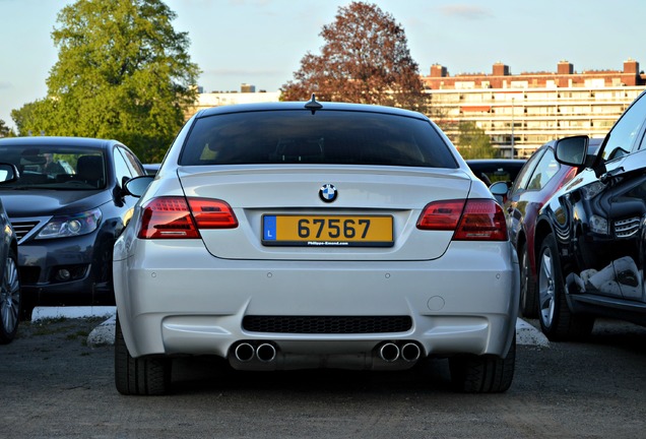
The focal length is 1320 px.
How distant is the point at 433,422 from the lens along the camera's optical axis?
18.8ft

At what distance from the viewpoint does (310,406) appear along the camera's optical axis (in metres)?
6.18

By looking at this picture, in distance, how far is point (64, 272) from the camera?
11219 mm

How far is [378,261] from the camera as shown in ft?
19.2

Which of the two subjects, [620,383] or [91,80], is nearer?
[620,383]

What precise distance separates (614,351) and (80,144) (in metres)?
5.95

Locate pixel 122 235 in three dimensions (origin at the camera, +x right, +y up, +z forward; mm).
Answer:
(-977, -77, 6438)

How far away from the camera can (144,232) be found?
19.5 feet

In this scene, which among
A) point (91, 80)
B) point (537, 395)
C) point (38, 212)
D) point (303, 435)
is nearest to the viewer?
point (303, 435)

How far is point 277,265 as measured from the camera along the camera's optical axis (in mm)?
5797

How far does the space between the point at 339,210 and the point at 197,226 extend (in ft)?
2.09

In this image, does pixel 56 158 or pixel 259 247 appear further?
pixel 56 158

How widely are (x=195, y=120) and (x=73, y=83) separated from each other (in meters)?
70.5

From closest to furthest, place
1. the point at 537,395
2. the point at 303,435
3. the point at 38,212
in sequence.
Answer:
1. the point at 303,435
2. the point at 537,395
3. the point at 38,212

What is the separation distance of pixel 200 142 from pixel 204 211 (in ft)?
2.70

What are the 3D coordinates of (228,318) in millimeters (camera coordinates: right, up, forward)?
(-419, -437, 5828)

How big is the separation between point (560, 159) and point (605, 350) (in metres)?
1.35

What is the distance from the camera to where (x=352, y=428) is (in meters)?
5.58

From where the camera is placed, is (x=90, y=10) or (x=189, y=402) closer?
(x=189, y=402)

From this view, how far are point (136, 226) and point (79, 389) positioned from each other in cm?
115

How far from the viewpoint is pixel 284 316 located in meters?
5.82

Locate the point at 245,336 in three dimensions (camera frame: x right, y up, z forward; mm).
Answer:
(-342, -517, 5824)

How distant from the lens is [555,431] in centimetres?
552
